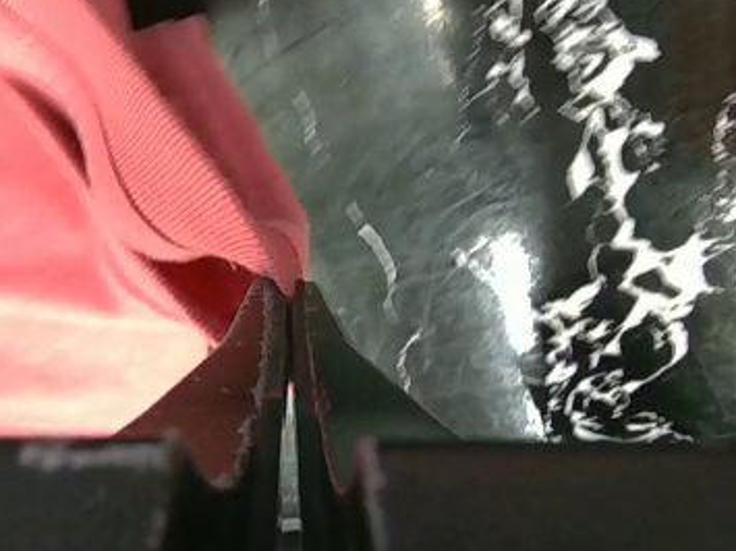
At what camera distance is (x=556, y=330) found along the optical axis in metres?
0.295

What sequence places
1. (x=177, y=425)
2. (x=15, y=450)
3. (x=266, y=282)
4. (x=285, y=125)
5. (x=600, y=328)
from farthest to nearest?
(x=600, y=328)
(x=285, y=125)
(x=266, y=282)
(x=177, y=425)
(x=15, y=450)

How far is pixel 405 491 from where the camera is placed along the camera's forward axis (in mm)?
35

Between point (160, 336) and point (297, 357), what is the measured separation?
0.580 ft

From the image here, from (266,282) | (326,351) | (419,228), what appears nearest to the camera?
(326,351)

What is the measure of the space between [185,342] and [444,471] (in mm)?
249

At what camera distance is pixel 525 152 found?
24.5cm

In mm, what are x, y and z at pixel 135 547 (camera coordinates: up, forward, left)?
(-11, 33, 9)

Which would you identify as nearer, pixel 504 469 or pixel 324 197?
pixel 504 469

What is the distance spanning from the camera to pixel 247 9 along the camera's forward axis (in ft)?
0.698

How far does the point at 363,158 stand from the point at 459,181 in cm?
3.1

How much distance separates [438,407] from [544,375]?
0.137 ft

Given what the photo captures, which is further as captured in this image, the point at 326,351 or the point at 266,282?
the point at 266,282

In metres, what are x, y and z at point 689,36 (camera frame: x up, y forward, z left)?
(0.065, 0.221, -0.087)

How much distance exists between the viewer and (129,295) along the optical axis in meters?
0.260

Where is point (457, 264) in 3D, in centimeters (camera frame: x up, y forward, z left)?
(0.4, 27.4, -2.9)

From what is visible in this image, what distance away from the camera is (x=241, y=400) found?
0.303ft

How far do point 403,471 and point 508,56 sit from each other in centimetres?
20.4

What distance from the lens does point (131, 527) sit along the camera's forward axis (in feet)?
0.109

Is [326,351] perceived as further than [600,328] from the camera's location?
No

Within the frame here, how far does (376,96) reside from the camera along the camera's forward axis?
231 millimetres

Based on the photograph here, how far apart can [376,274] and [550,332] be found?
0.220ft

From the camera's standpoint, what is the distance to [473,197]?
256mm
